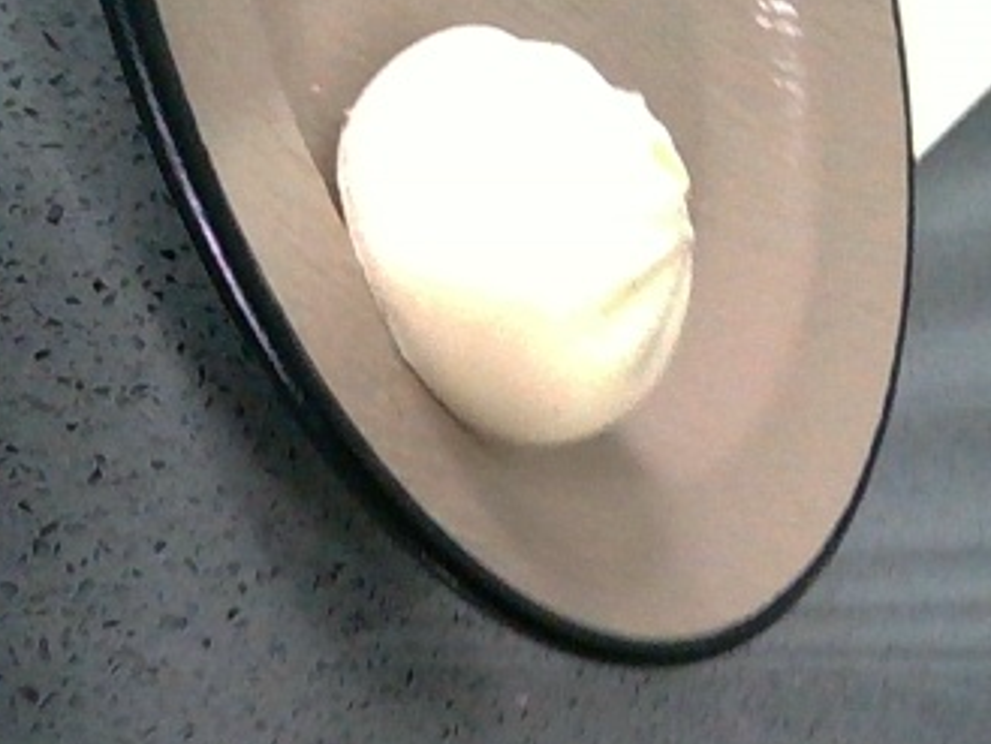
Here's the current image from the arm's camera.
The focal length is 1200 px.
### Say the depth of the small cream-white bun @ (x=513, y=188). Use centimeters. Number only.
14.8

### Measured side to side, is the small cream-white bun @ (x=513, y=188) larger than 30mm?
yes

